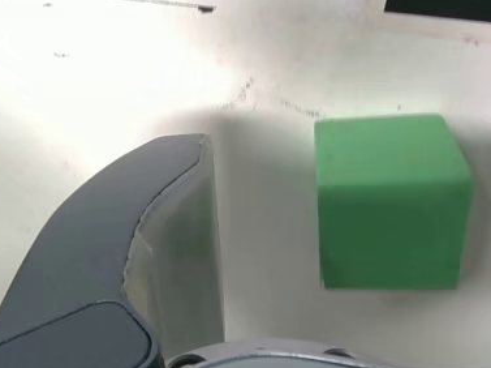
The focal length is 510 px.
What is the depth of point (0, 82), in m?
0.180
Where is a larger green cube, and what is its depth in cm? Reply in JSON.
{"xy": [393, 175], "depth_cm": 13.7}
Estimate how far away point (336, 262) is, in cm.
15.0
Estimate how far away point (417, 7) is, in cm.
14.5
